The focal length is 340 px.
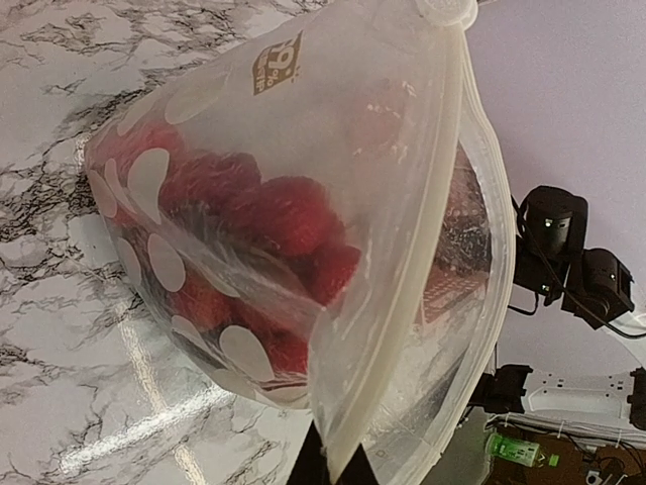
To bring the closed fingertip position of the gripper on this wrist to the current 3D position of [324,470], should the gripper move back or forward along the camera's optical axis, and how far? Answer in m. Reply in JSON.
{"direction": "back", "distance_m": 0.030}

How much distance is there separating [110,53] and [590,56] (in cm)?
73.8

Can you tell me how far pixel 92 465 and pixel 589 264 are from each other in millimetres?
522

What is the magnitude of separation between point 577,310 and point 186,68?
46.5 centimetres

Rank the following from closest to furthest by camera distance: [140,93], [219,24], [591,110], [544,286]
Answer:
[140,93]
[219,24]
[544,286]
[591,110]

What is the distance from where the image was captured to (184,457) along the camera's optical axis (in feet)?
0.83

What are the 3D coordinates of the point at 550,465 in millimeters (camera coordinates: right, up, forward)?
(574, -560, 634)

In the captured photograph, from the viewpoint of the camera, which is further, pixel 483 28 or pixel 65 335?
pixel 483 28

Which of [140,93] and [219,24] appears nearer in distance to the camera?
[140,93]

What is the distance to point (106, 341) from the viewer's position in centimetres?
21.8

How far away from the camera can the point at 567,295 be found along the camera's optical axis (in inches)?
12.02

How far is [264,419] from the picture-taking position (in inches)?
12.36

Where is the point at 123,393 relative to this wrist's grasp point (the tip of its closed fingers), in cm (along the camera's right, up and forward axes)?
(-16.6, -6.3, 13.0)

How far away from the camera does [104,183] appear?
0.18 meters

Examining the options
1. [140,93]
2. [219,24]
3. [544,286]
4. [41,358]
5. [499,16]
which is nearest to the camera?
[41,358]

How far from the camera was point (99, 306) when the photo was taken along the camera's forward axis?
216 mm

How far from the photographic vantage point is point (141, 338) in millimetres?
239

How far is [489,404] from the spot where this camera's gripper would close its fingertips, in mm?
577

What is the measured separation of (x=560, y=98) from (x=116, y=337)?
76.4 centimetres

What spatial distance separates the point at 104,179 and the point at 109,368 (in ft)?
0.48

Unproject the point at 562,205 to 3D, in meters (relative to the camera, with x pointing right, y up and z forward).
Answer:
(0.235, 0.044, 0.287)

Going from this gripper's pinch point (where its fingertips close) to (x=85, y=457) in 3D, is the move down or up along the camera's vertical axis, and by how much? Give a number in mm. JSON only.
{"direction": "down", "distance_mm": 115}

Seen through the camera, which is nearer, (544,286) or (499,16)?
(544,286)

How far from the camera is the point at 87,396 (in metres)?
0.20

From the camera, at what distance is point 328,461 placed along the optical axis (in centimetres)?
6.8

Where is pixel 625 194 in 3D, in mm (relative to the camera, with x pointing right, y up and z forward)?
(555, 103, 468)

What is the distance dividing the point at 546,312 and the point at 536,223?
0.47m
